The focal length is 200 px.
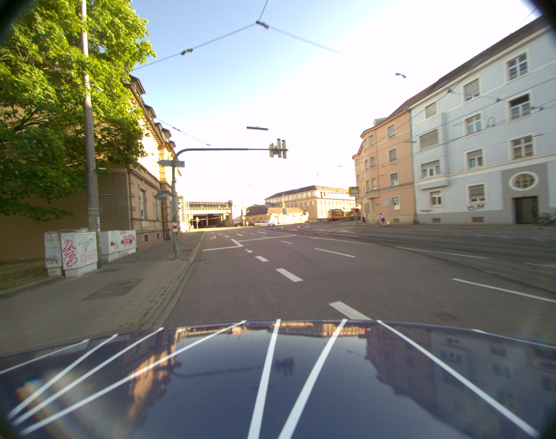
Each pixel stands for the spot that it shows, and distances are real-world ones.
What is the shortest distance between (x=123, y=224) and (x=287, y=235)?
43.7ft

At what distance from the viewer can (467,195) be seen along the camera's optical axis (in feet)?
64.8

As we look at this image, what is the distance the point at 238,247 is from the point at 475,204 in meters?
23.1

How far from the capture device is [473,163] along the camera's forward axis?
2188 centimetres

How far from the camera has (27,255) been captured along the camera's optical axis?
1051 cm

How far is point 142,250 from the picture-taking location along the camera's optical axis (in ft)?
43.6

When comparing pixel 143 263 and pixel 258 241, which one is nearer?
pixel 143 263

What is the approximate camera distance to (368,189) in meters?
32.4

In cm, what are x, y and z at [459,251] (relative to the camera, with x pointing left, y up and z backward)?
(-735, -121, -794)

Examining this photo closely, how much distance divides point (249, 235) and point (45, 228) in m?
15.8

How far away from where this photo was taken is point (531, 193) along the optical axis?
1588cm

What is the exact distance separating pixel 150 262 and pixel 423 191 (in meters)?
28.4

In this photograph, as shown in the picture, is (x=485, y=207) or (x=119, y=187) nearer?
(x=119, y=187)

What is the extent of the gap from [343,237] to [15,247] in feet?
65.2

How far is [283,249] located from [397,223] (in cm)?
2293

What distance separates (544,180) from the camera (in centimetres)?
1519

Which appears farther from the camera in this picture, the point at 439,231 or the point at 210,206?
the point at 210,206

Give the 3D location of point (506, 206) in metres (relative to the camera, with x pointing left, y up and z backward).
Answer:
(-20.09, 1.34, -17.23)

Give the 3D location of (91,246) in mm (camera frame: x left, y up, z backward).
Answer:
(6800, -891, -7065)

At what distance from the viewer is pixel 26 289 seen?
5351 millimetres

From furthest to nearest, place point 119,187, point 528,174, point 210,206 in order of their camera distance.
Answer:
point 210,206 > point 528,174 > point 119,187

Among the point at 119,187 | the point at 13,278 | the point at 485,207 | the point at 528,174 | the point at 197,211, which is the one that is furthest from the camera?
the point at 197,211

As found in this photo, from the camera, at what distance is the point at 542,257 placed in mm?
6287
